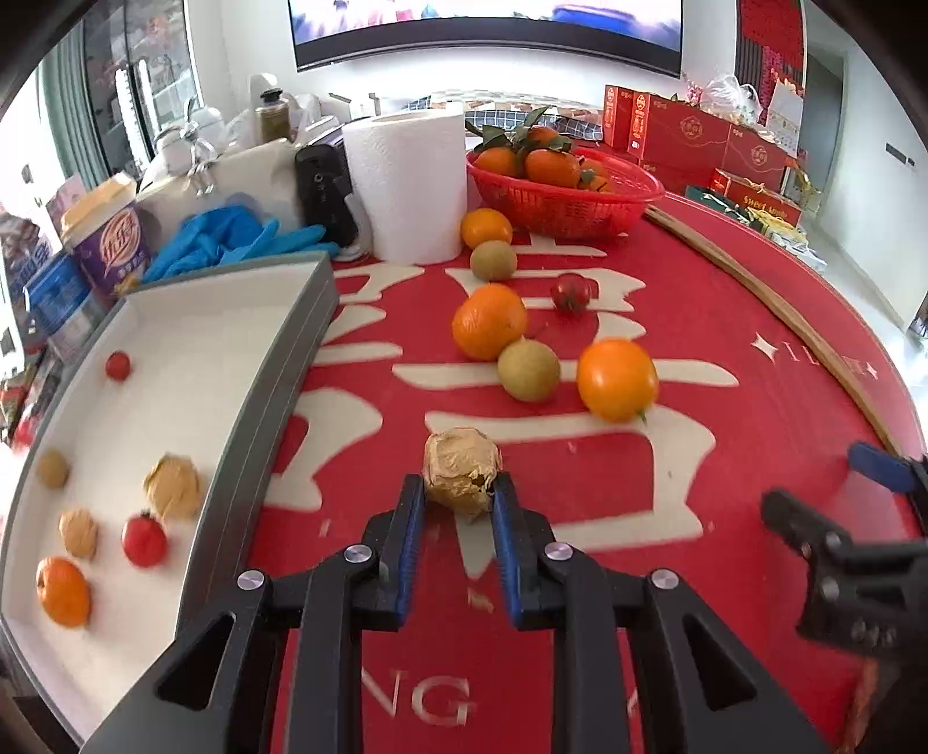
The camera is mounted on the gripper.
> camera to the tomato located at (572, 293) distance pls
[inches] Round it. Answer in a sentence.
From where the picture was taken, the tomato located at (572, 293) is about 7 in away.
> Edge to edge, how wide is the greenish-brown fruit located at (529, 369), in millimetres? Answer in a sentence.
Side to side, the width of the greenish-brown fruit located at (529, 369) is about 28 mm.
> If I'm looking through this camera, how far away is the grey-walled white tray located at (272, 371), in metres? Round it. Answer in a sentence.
Measured from the camera, the grey-walled white tray located at (272, 371) is 0.13 m away.
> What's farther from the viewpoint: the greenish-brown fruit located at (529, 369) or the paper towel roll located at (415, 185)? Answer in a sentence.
Comparing the paper towel roll located at (415, 185) and the greenish-brown fruit located at (529, 369), the more distant object is the paper towel roll.
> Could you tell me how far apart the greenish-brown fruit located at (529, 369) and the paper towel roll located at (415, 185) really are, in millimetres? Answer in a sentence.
Measured in 3D, the distance from the greenish-brown fruit located at (529, 369) to the paper towel roll located at (415, 185) is 136 mm.
